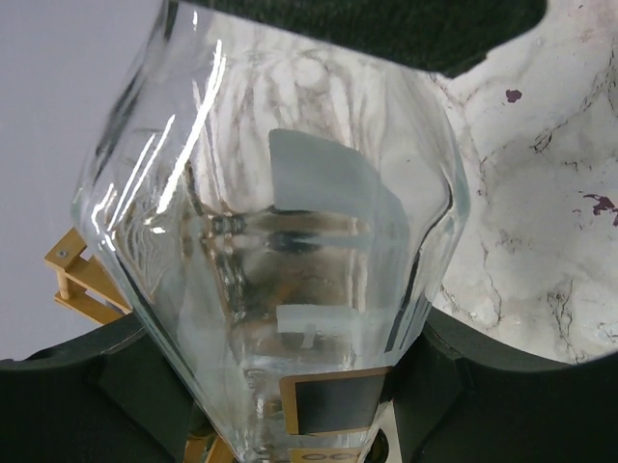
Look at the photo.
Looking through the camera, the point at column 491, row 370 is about 6 centimeters away.
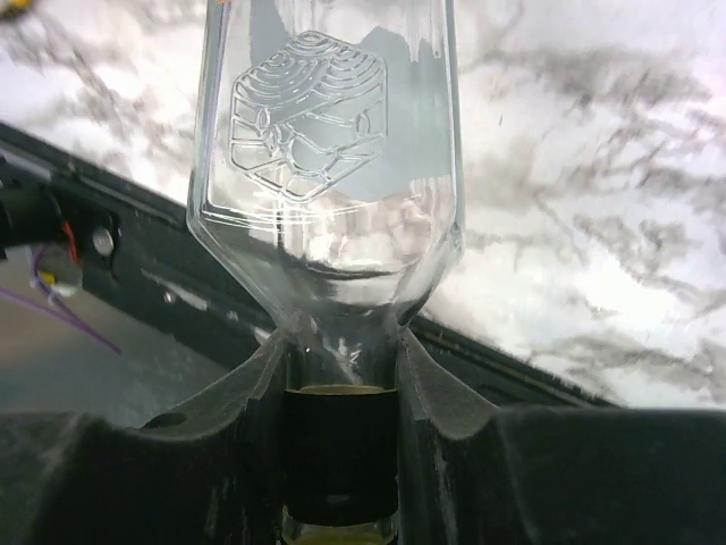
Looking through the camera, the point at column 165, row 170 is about 44 centimeters away.
